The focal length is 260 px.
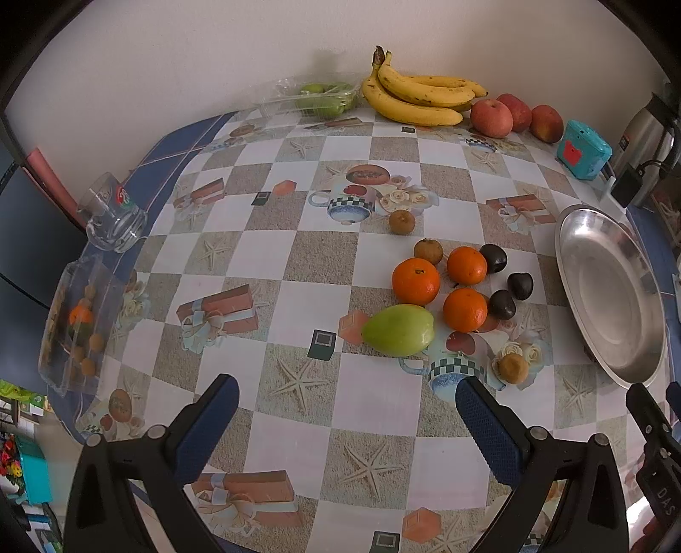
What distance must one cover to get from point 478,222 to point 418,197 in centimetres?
7.3

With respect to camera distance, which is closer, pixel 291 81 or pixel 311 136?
pixel 311 136

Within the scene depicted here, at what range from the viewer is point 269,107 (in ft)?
1.191

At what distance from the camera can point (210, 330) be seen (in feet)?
0.758

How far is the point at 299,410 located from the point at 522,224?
0.999 ft

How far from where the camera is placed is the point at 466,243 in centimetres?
24.3

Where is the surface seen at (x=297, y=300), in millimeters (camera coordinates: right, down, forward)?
(-43, 1, 235)

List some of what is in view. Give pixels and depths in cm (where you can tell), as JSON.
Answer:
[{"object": "plastic box", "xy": [75, 323]}, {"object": "glass mug", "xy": [113, 215]}, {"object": "green mango", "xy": [399, 330], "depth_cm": 18.1}, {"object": "empty steel dish", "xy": [613, 294]}]

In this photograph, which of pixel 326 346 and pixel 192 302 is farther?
pixel 192 302

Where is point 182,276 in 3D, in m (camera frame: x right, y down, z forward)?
(-0.190, -0.027, 0.264)

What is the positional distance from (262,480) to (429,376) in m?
0.162

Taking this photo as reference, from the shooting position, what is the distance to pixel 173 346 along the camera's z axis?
22.8 centimetres

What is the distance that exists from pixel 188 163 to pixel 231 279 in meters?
0.320

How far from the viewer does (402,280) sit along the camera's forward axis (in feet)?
0.662

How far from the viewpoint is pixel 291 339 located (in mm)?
220

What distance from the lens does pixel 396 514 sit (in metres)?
0.149

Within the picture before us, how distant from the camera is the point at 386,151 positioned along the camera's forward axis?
31.1 centimetres
